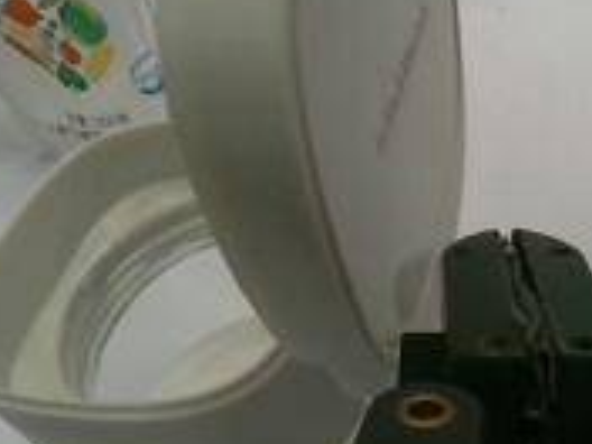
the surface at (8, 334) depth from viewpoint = 16.3 cm.
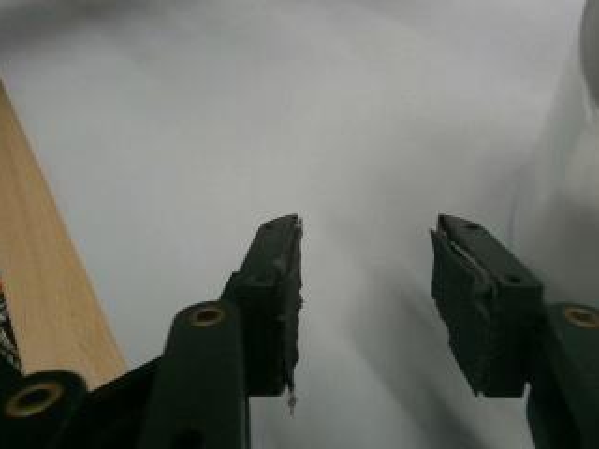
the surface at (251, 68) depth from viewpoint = 20.7 cm.
